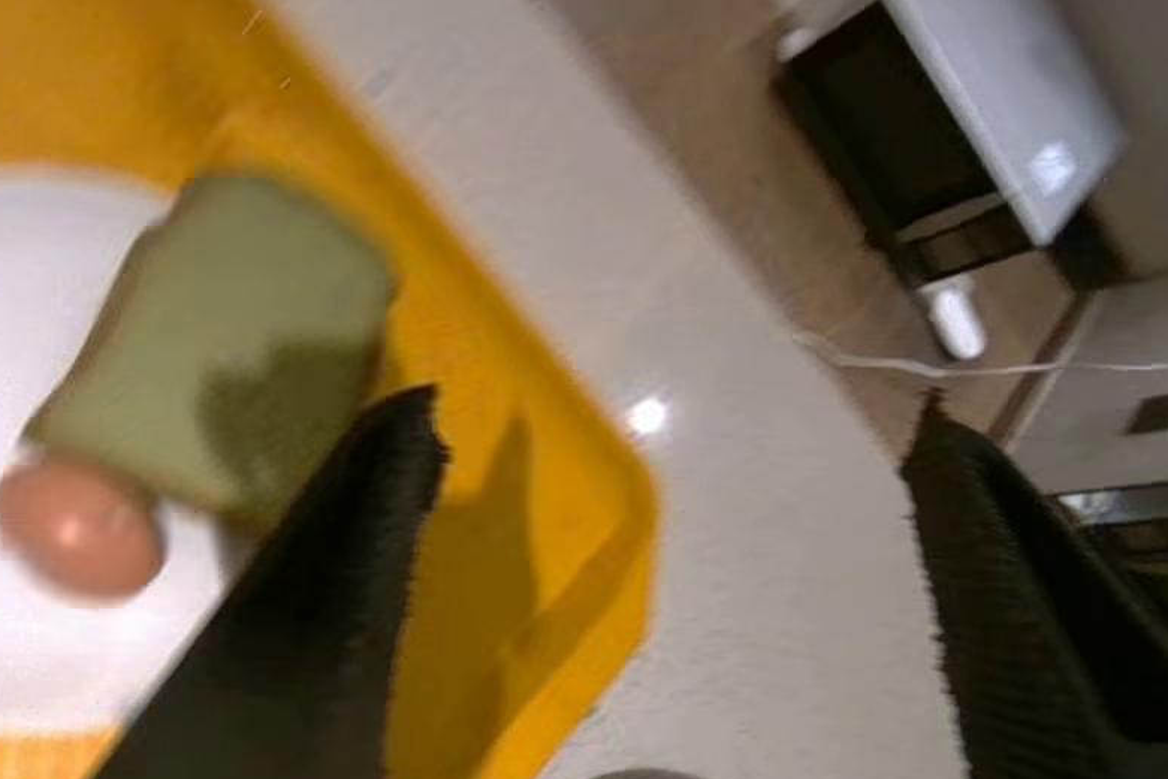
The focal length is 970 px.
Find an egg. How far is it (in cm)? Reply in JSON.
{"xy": [75, 524], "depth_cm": 32.0}
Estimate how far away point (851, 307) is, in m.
1.706
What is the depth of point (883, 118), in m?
1.558
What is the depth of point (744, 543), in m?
0.509
